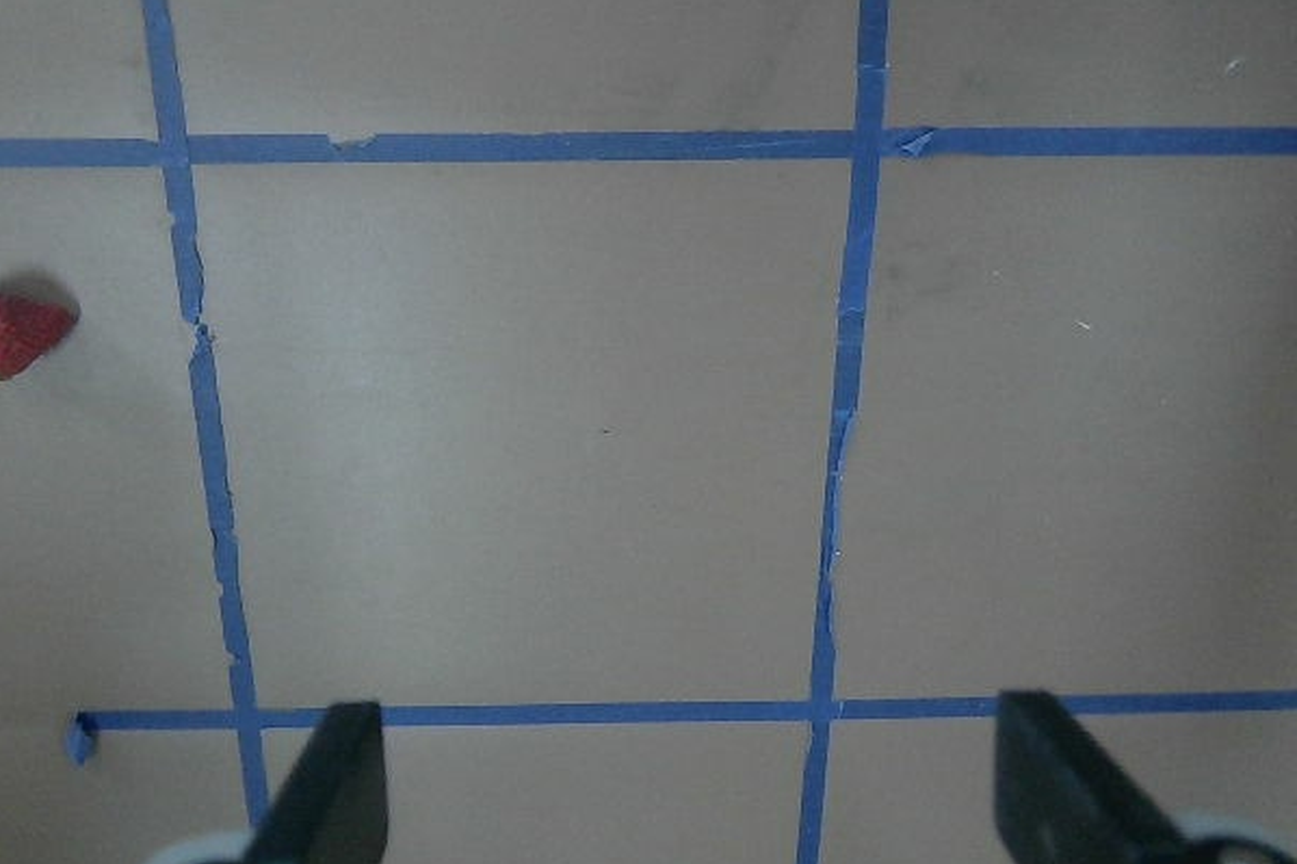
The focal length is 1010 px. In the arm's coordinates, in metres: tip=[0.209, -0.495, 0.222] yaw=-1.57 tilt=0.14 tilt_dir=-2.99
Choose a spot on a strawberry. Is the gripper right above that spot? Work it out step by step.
Strawberry: at (1, 334)
Going straight down, the gripper lands at: (631, 365)
Error right in the image ~ -0.217 m
Error up in the image ~ 0.025 m
Image right, in the arm's axes = (cos(yaw), sin(yaw)) = (cos(-1.57), sin(-1.57)) = (0.001, -1.000)
Image up, in the arm's axes = (-sin(yaw), cos(yaw)) = (1.000, 0.001)
Move = error right * image right + error up * image up = -0.217 * (0.001, -1.000) + 0.025 * (1.000, 0.001) = (0.025, 0.217) m
Goal = tip + move = (0.209, -0.495) + (0.025, 0.217) = (0.234, -0.278) m
Length of the move = sqrt(0.025**2 + 0.217**2) = 0.218 m
Lined up (within 0.02 m)? 0.218 >= 0.02, so no
